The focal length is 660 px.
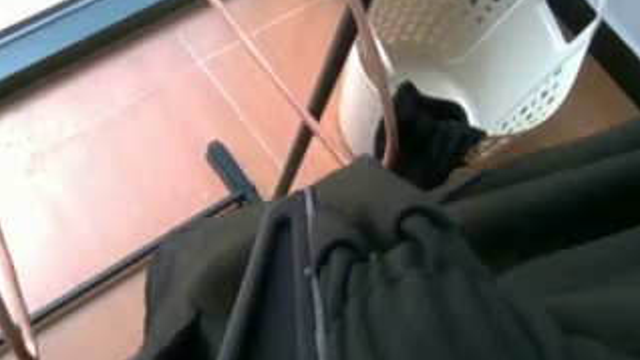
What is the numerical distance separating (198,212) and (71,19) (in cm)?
47.5

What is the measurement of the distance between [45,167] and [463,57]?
35.52 inches

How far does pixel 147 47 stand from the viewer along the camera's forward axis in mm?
1409

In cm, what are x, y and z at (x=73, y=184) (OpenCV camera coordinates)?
(-47.8, 0.8, 125.2)

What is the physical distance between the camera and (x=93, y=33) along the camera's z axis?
133.6cm

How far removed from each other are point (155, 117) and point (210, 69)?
0.164 meters

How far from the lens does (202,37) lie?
1.447 m

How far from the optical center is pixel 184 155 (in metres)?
1.324

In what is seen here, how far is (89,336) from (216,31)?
0.709 metres

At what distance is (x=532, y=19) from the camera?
132.1 centimetres

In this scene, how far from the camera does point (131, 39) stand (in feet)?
4.617

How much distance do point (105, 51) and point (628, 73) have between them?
1.216 meters

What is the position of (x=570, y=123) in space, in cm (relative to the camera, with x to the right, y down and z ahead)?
(59.3, -13.0, 161.8)

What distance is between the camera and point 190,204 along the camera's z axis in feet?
4.220

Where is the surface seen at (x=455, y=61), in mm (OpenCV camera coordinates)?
(294, -256, 1491)

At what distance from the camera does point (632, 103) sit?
168.1 cm

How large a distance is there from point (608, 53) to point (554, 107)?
602 millimetres

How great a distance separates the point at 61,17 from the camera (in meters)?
1.339
